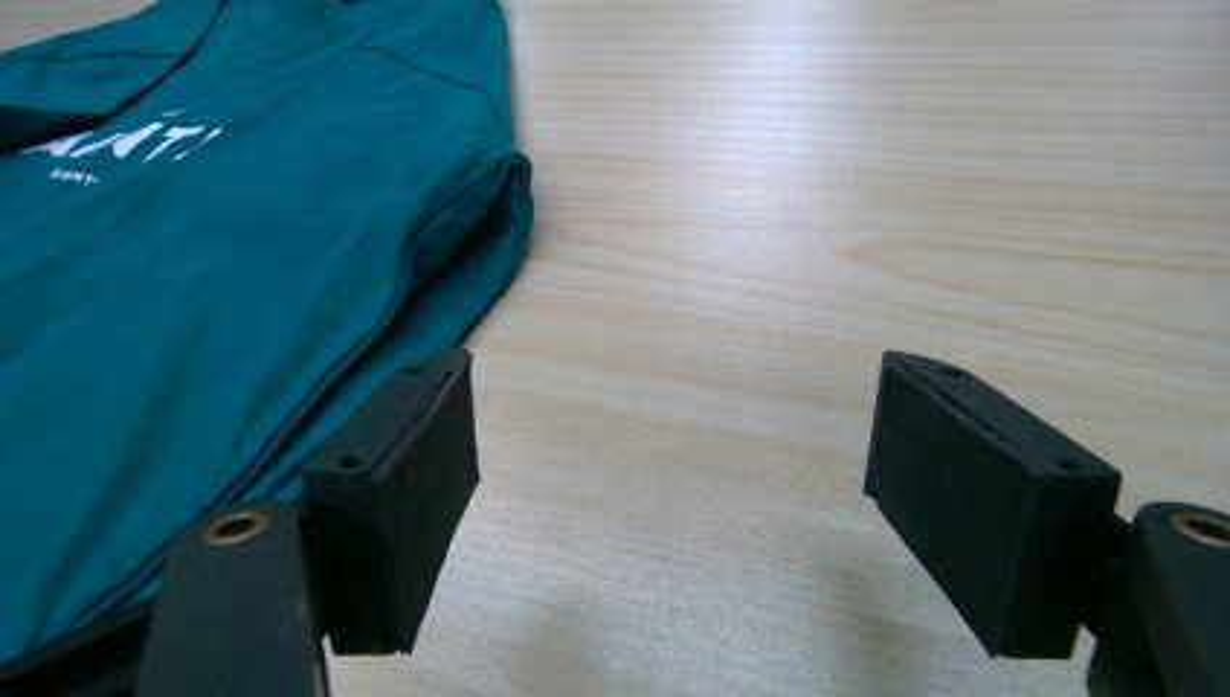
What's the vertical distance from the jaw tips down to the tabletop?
I'd estimate 2.8cm.
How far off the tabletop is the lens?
The camera is at 11.7cm.
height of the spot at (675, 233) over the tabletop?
Its height is 0.0cm.
